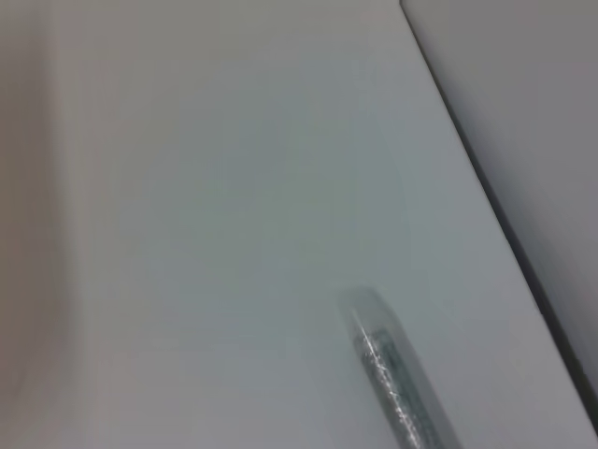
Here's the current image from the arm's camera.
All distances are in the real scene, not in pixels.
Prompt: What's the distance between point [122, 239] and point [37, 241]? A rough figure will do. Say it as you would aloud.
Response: Four centimetres.

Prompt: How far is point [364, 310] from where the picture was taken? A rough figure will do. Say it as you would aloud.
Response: Twenty-three centimetres.

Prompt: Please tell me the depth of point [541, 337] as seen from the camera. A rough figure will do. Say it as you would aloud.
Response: Twenty-three centimetres.

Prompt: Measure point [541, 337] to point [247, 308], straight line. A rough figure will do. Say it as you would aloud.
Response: Twelve centimetres.

